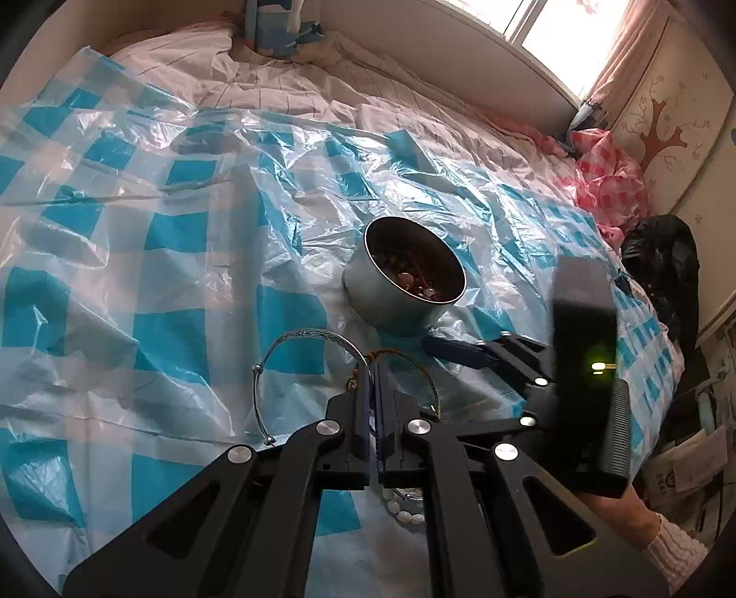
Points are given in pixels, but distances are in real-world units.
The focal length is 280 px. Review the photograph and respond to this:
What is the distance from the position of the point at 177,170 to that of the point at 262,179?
117 millimetres

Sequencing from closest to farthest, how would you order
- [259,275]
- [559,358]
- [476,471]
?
[476,471]
[559,358]
[259,275]

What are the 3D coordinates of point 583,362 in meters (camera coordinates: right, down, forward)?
(0.079, 0.023, 0.079)

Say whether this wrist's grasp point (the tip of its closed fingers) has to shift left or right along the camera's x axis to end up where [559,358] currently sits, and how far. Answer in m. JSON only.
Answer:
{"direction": "right", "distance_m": 0.073}

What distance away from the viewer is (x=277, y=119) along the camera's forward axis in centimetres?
38.1

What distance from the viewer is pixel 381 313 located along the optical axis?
0.719 ft

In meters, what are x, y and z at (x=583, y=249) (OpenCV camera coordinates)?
(0.553, -0.129, 0.557)

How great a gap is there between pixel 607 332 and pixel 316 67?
3.175ft

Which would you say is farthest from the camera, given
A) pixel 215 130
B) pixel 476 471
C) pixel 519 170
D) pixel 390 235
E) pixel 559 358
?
pixel 519 170

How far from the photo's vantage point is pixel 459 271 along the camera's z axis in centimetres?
24.9

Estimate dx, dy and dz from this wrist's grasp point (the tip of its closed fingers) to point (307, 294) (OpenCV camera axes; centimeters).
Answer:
(-4.0, -3.9, 6.3)

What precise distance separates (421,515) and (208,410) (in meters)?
0.146

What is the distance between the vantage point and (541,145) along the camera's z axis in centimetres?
99.1

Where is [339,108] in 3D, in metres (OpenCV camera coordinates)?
(-0.055, -0.403, 0.498)

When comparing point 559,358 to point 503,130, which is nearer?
point 559,358

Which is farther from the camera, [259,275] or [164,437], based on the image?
[259,275]

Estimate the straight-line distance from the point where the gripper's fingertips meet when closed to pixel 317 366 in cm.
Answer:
6.2

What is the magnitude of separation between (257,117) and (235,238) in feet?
0.931

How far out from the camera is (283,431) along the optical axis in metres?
0.150

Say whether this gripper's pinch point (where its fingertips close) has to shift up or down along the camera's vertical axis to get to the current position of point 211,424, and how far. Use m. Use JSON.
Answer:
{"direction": "down", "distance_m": 0.037}

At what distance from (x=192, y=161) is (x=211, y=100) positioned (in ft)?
0.775

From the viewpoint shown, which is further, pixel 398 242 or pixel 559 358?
pixel 398 242

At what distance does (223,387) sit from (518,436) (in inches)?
6.68

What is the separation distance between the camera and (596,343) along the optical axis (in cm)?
7.4

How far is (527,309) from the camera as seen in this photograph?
0.303m

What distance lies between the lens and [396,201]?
0.358 metres

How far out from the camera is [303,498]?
5.1 cm
